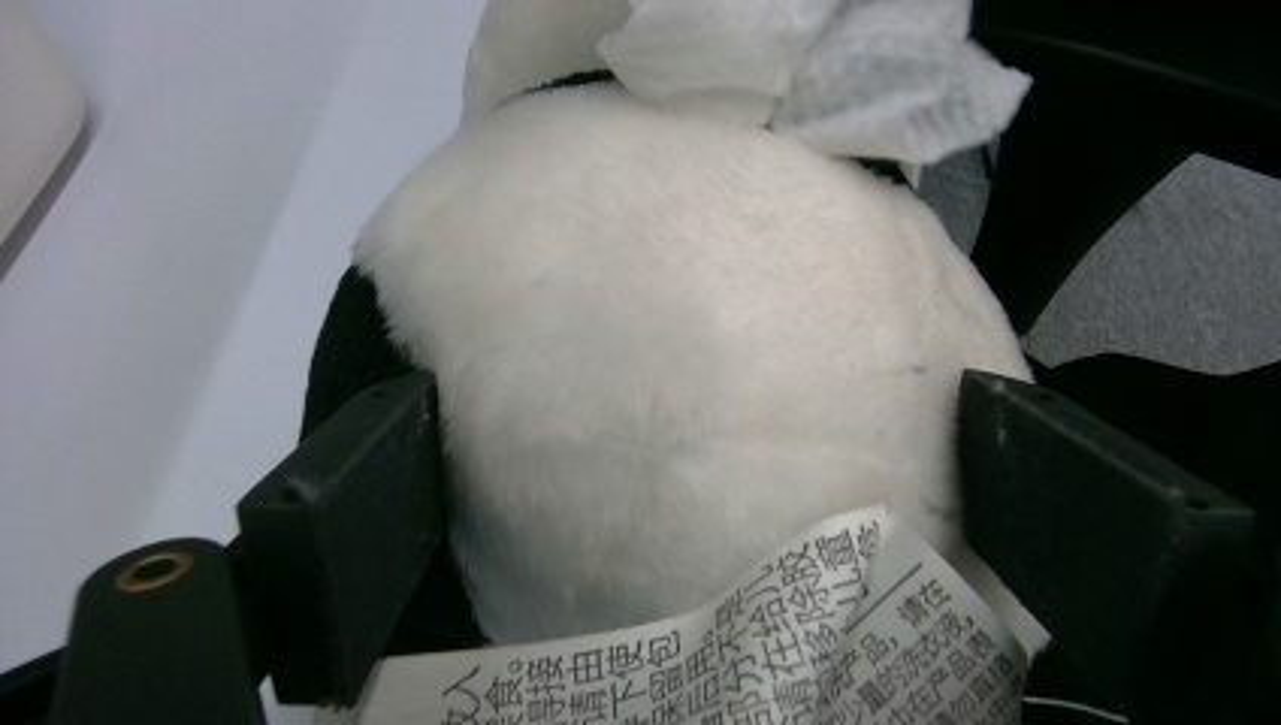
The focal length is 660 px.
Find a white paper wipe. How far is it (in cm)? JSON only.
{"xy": [850, 638], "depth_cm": 7.7}
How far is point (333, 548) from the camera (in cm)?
6.6
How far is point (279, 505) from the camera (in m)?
0.063
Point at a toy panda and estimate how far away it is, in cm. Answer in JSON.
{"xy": [696, 312], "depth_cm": 9.1}
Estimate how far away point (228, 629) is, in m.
0.053
